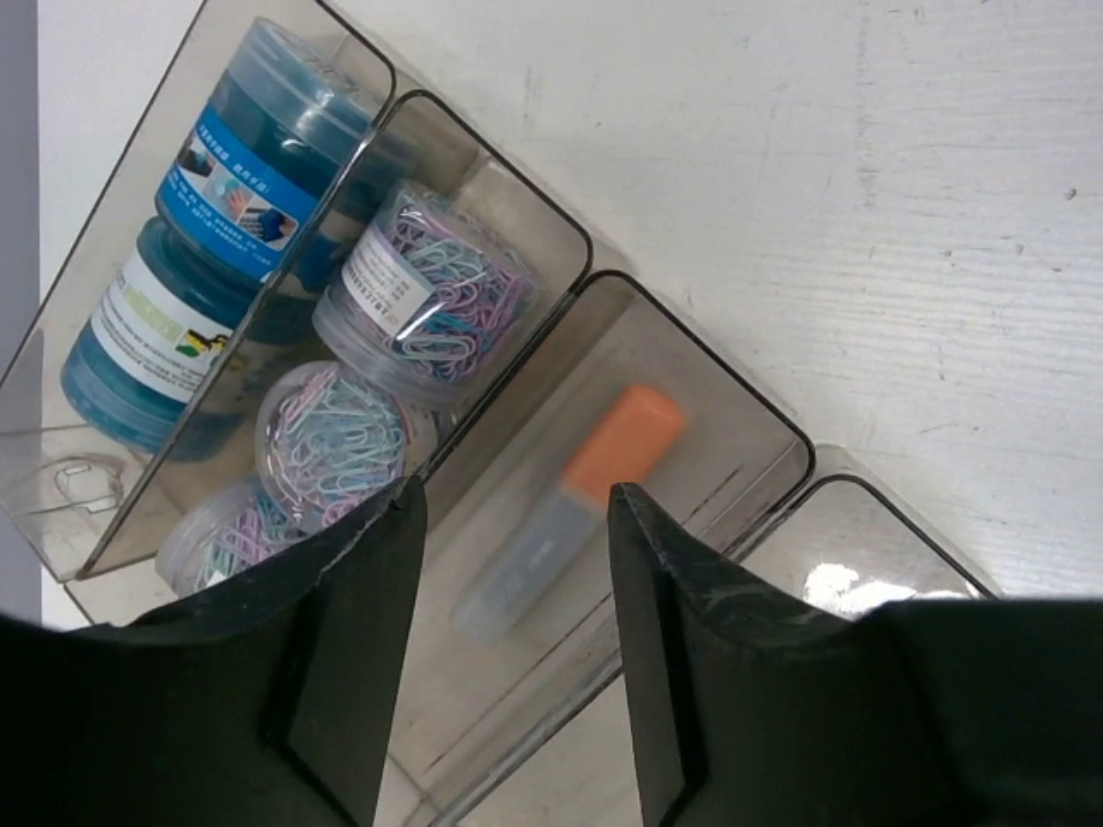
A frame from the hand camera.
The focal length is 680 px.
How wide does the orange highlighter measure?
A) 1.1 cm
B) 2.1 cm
B) 2.1 cm
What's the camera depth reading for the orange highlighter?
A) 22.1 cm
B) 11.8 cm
A) 22.1 cm
